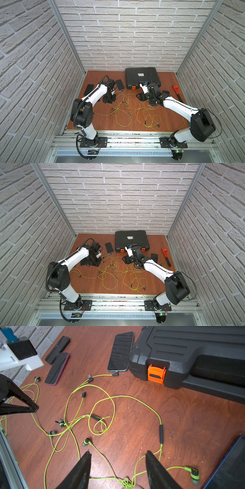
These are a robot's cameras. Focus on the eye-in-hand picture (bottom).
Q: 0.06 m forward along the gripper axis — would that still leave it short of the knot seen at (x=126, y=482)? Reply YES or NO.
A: NO
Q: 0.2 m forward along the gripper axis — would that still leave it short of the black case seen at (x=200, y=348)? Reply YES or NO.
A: NO
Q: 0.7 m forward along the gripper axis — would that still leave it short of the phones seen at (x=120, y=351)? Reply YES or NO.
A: NO
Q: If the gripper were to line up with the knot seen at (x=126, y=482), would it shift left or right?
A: right
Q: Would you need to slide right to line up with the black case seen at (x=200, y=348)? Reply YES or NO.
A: YES
